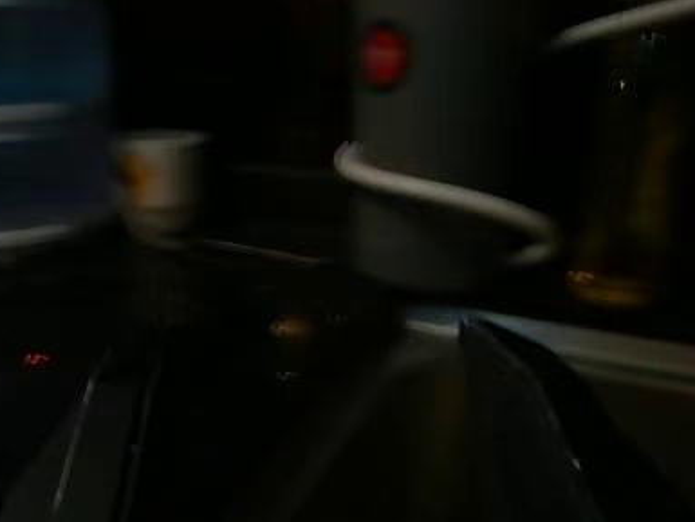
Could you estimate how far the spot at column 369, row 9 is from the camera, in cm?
approx. 47.6 centimetres
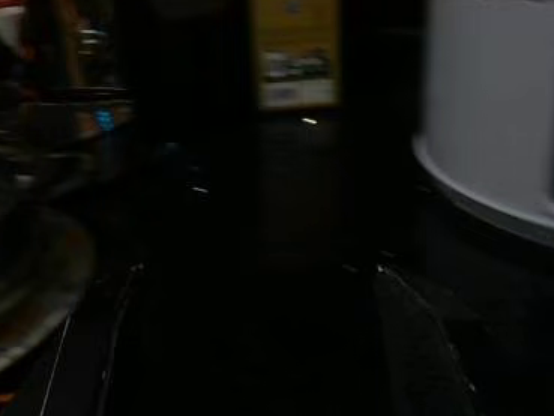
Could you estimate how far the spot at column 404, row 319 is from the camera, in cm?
approx. 10.0 centimetres
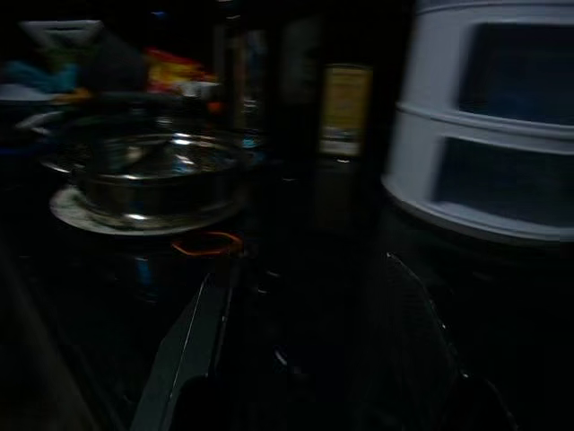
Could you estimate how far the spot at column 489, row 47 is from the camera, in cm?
approx. 33.1 centimetres
